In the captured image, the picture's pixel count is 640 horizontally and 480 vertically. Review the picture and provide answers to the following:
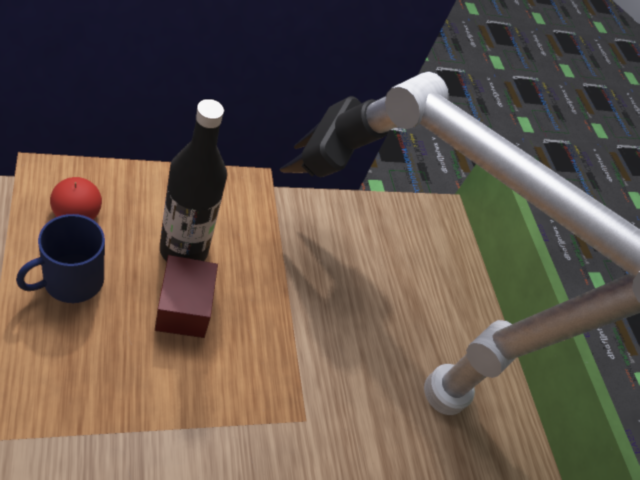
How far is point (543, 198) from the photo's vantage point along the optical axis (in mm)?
678

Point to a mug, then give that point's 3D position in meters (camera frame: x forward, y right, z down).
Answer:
(68,248), at (0.918, -0.361, 0.012)

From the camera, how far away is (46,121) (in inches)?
54.28

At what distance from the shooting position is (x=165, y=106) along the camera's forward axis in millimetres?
1400

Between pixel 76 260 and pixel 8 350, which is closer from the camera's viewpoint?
pixel 8 350

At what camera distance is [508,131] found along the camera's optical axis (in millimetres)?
2403

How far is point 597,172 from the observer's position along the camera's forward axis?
2.410 m

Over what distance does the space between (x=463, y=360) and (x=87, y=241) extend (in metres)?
0.554

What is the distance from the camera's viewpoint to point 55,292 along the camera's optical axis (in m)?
0.877

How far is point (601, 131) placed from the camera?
2.568 metres

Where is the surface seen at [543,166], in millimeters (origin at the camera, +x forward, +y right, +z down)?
(690, 241, -79)

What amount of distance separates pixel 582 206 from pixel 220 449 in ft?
1.760

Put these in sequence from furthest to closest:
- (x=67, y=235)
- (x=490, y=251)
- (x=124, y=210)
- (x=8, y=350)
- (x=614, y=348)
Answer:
(x=614, y=348)
(x=490, y=251)
(x=124, y=210)
(x=67, y=235)
(x=8, y=350)

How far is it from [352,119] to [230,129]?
0.709 meters

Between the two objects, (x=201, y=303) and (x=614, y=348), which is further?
(x=614, y=348)

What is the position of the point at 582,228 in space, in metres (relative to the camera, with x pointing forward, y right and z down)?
(0.656, 0.269, -0.012)

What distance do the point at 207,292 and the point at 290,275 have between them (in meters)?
0.173

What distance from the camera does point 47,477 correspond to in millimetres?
764
